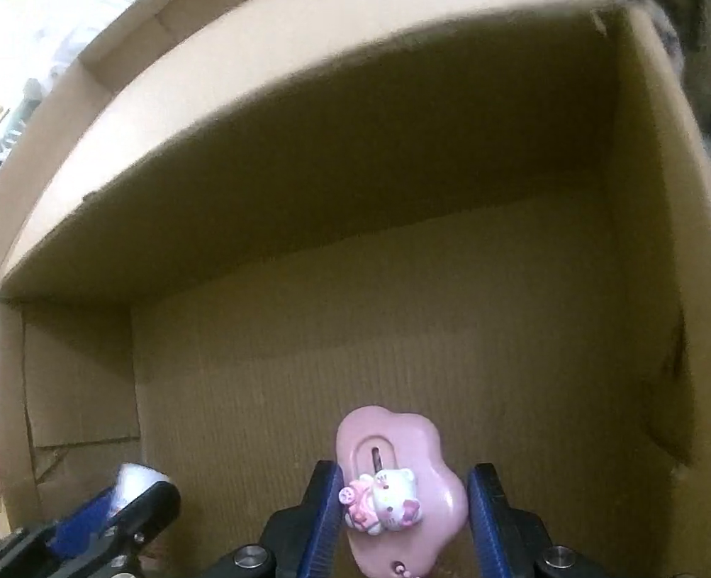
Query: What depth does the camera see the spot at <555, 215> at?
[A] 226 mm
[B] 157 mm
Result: B
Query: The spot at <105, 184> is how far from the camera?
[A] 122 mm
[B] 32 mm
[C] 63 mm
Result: A
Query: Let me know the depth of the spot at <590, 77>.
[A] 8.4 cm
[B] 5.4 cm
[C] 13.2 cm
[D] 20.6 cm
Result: A
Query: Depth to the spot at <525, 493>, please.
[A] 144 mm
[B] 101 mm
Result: A
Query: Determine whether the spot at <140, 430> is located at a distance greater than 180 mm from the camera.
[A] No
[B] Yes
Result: B
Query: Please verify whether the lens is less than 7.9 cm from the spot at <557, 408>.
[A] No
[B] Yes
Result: A
